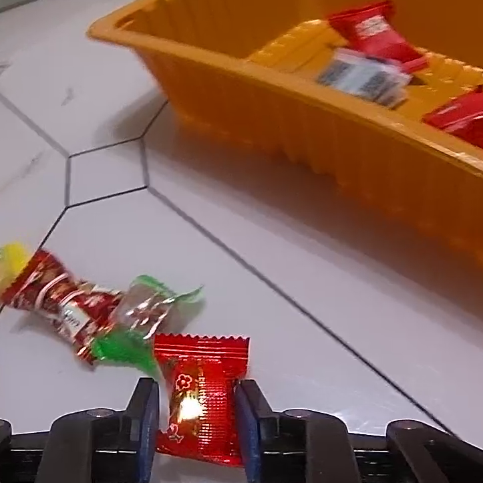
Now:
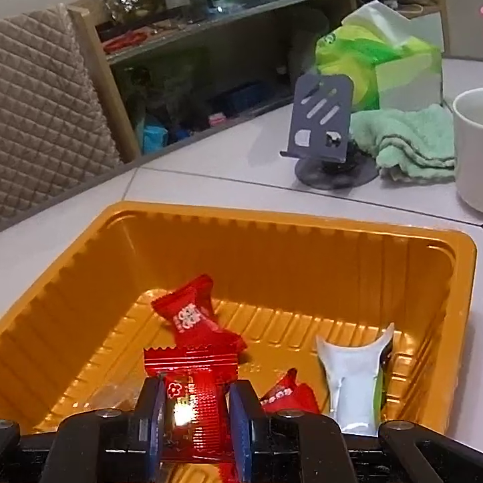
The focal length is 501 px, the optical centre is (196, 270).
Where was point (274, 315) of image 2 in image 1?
[445, 60]
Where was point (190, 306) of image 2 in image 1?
[375, 17]
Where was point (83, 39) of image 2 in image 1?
out of view
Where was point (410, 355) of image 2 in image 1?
out of view
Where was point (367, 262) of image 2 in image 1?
out of view
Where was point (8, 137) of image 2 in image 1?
out of view
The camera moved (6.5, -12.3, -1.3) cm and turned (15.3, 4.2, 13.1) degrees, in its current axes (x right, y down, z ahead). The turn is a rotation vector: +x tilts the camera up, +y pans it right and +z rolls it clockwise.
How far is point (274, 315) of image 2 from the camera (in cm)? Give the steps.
Same point in image 1: (445, 60)
Lens distortion: too large to triangulate
Estimated depth ≈ 34.5 cm
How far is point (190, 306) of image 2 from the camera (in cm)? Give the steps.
Same point in image 1: (375, 17)
Lens distortion: too large to triangulate
Estimated depth ≈ 32.6 cm
